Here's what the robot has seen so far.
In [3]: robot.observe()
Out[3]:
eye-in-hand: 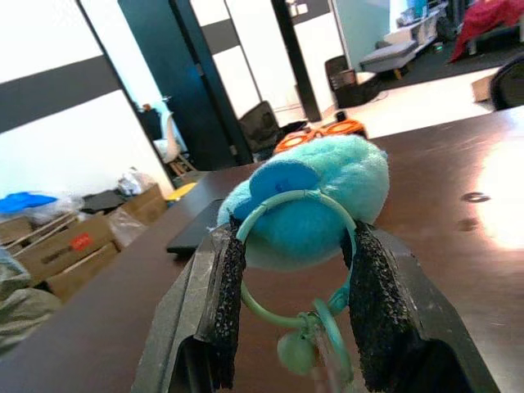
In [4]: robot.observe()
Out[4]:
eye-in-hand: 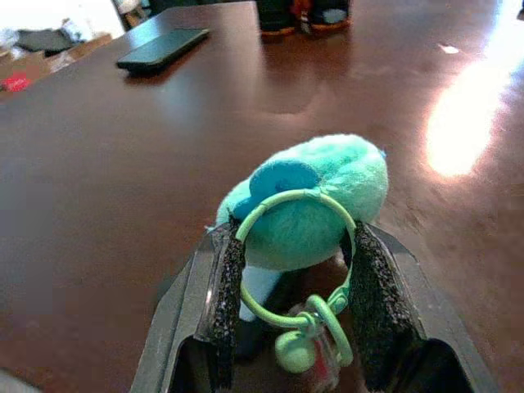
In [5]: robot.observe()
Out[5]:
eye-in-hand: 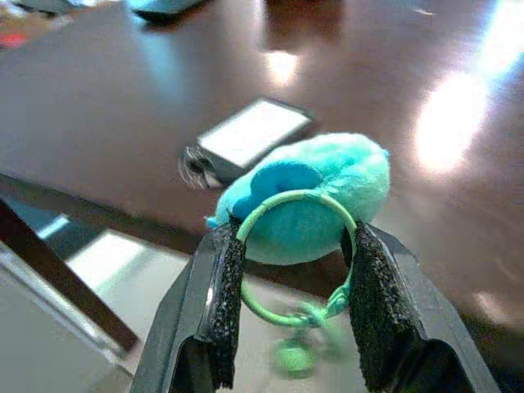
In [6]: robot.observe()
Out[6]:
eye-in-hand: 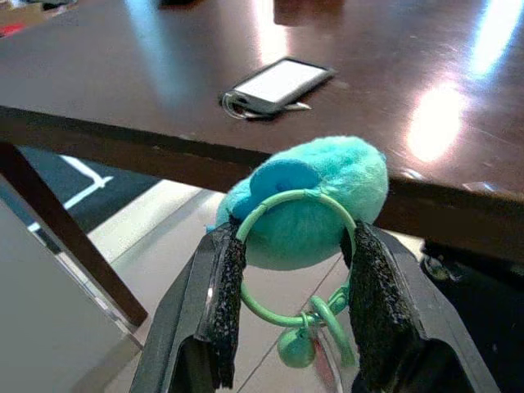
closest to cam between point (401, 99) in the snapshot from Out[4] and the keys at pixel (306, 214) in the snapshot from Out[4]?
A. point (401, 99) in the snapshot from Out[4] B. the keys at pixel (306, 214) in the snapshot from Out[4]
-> B.
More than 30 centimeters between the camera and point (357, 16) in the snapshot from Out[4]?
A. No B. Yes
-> B.
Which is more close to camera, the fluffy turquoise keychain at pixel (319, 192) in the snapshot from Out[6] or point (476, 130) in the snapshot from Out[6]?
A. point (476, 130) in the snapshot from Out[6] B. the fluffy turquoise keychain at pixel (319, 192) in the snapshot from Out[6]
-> B.
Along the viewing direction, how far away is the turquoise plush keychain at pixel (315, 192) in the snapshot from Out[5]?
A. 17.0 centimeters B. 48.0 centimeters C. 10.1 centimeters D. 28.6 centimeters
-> C.
